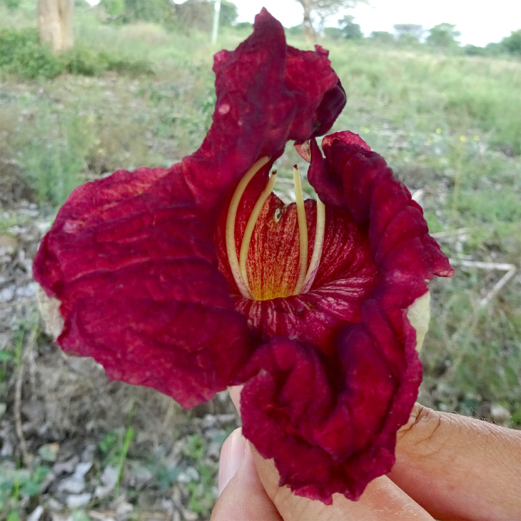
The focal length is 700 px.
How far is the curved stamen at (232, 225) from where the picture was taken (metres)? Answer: 0.177 metres
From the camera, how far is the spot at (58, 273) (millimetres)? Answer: 156 millimetres
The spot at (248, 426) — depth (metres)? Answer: 0.148 metres
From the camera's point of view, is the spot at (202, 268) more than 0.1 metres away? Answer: yes
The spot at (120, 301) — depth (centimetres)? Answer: 15.4 centimetres
